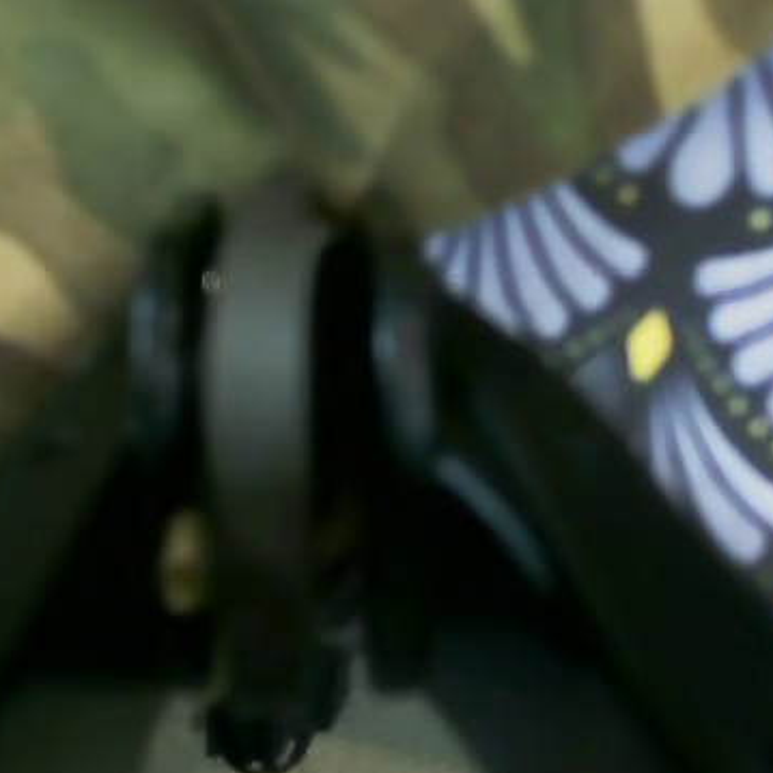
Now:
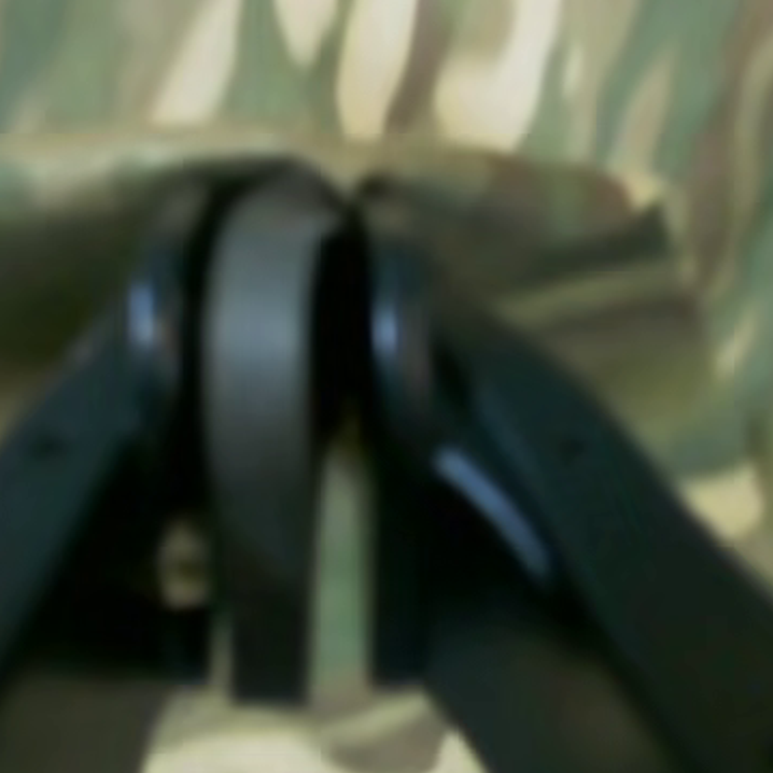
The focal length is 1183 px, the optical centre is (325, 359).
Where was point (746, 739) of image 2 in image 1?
on the gripper
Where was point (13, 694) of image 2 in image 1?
on the gripper
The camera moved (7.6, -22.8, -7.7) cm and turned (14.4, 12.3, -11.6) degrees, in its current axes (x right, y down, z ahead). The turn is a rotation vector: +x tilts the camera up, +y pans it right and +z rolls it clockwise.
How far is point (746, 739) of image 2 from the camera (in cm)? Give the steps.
Match in image 1: it moves with the camera, so can't triangulate
Depth by eye ~ 5.8 cm
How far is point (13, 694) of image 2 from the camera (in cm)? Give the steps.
Match in image 1: it moves with the camera, so can't triangulate
Depth by eye ~ 6.6 cm
